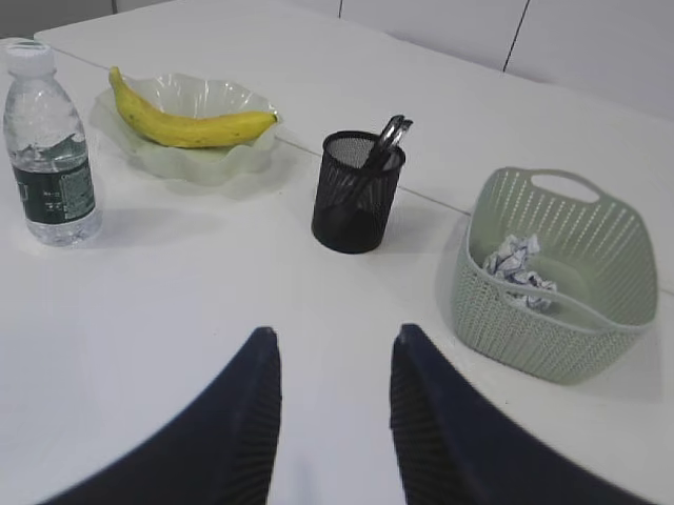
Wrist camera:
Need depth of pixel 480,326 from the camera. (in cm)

The depth is 42.3 centimetres.

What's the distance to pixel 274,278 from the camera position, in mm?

It's roughly 491 millimetres from the lens.

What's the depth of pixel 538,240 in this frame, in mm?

571 millimetres.

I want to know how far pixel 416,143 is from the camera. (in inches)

Approximately 30.0 inches.

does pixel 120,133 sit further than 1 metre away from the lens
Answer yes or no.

No.

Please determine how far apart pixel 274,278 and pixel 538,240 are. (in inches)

11.6 inches

